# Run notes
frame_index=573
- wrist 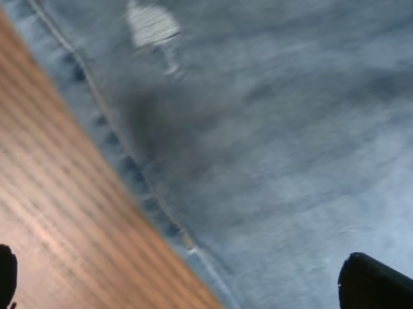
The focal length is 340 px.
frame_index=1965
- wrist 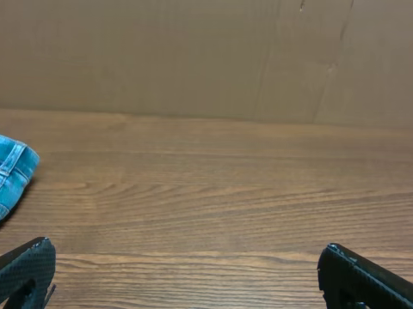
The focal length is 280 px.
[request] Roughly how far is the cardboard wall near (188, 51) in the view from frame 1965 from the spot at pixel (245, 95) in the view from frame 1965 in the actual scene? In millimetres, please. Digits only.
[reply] 155
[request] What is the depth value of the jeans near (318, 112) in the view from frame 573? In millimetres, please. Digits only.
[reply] 168
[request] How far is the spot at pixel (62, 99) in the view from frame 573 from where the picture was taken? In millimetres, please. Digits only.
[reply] 151
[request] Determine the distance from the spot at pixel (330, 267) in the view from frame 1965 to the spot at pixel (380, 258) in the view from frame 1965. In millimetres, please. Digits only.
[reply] 297
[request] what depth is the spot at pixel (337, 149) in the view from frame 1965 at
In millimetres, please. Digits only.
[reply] 564
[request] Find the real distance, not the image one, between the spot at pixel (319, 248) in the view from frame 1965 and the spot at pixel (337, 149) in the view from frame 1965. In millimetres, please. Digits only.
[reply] 290
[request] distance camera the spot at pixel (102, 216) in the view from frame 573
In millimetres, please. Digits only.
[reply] 170
